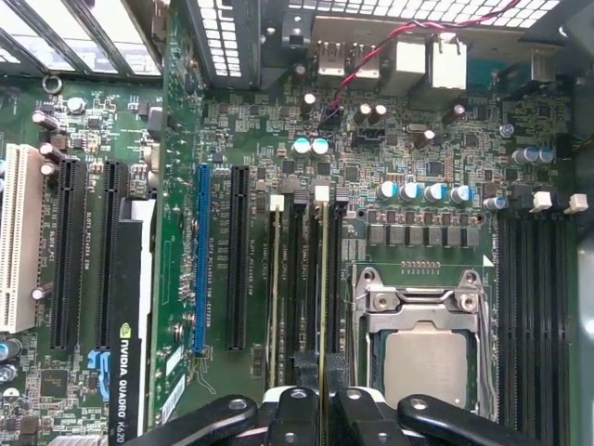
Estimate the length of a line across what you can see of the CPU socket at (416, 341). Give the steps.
Actual span ≈ 7.5 cm
Opposite edges: (352, 340), (490, 343)
Span in pixels = √((490 - 352)² + (343 - 340)²) = 138 px
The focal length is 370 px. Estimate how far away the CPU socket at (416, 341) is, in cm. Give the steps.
Distance = focal length · actual span / span in pixels = 370 · 7.5 / 138 = 20.1 cm
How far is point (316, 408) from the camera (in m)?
0.108
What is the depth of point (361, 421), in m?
0.096
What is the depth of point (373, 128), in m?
0.185
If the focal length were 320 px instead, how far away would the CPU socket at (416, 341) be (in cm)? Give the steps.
Distance = focal length · actual span / span in pixels = 320 · 7.5 / 138 = 17.4 cm
